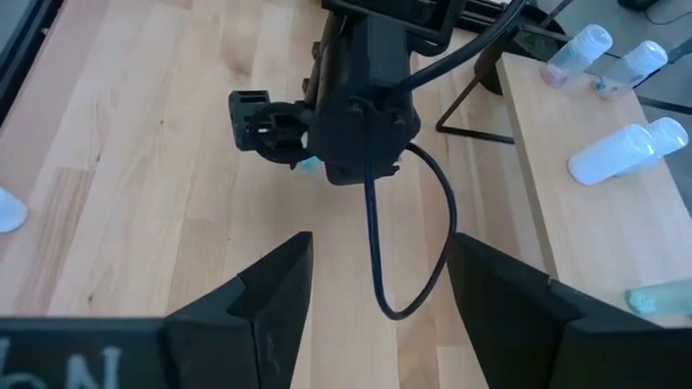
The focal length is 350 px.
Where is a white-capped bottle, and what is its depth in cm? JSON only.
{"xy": [621, 150], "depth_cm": 30.9}
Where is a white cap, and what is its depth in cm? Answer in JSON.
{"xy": [591, 42], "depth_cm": 35.6}
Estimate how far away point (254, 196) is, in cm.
40.2
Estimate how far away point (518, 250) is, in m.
0.473
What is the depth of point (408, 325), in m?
0.389
